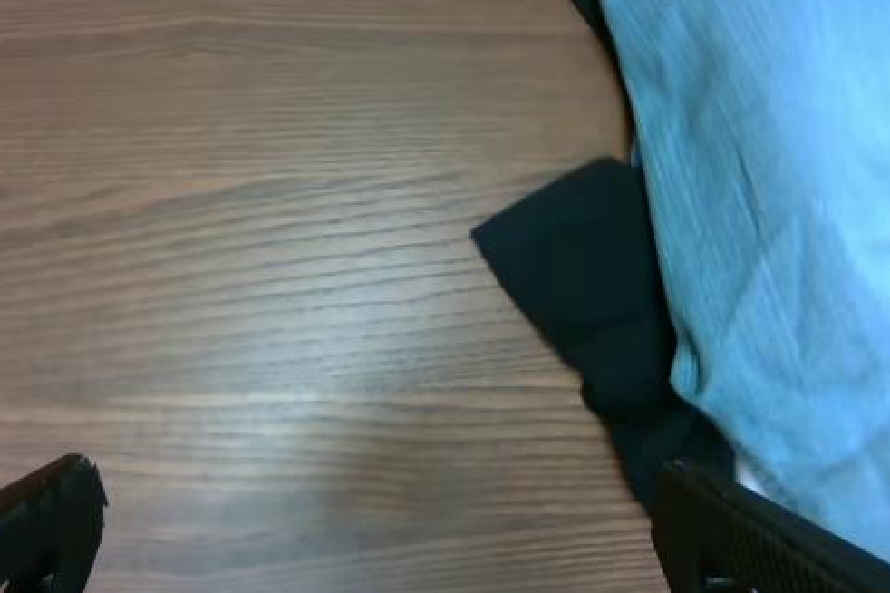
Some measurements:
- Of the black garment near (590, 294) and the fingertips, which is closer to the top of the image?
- the black garment near (590, 294)
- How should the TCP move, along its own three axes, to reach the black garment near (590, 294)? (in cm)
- 11.5 centimetres to the right, then 7.1 centimetres down, then 21.4 centimetres forward
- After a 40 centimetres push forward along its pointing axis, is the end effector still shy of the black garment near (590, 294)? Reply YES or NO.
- NO
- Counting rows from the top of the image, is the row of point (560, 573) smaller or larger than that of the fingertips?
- larger
